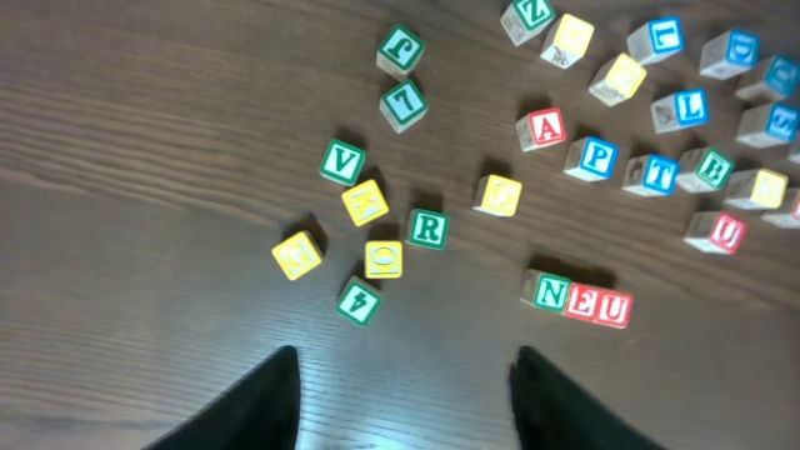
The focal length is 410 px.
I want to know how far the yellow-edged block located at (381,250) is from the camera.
Depth: 33.7cm.
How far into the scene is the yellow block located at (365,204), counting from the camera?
It's 33.5cm away.
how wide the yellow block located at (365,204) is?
Probably around 3.1cm.
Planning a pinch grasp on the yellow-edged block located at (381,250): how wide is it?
I'd estimate 3.0cm.
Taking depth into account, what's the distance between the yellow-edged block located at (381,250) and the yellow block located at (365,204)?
Around 4.0cm.
